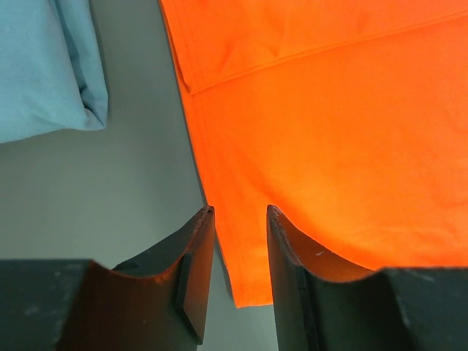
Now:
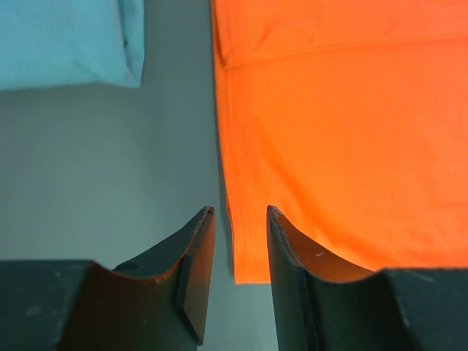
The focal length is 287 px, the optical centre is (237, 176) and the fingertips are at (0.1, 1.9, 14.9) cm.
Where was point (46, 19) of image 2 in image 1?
out of view
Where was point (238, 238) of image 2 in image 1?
[233, 263]
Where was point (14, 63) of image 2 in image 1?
out of view
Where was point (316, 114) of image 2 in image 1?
[295, 125]
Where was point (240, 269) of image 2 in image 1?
[239, 293]
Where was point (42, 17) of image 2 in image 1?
out of view
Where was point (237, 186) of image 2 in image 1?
[222, 211]
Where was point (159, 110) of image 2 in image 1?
[131, 145]
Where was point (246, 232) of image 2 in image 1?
[239, 257]
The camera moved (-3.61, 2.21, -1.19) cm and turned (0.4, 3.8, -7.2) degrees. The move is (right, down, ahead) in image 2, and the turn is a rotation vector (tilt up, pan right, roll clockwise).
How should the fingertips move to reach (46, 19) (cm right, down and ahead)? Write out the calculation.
In image 1: out of view, so can't triangulate
Estimated depth ≈ 19.7 cm
Right of the camera ≈ -13.3 cm
Down from the camera ≈ -10.9 cm
From the fingertips = (right, down, depth) - fingertips = (-13.3, -10.9, 19.7) - (0.1, 1.9, 14.9) = (-13.4, -12.8, 4.8) cm
Between the fingers? no
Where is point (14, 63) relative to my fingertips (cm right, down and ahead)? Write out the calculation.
In image 1: out of view, so can't triangulate
Estimated depth ≈ 20.9 cm
Right of the camera ≈ -16.5 cm
Down from the camera ≈ -8.3 cm
From the fingertips = (right, down, depth) - fingertips = (-16.5, -8.3, 20.9) - (0.1, 1.9, 14.9) = (-16.6, -10.2, 6.0) cm
Between the fingers? no
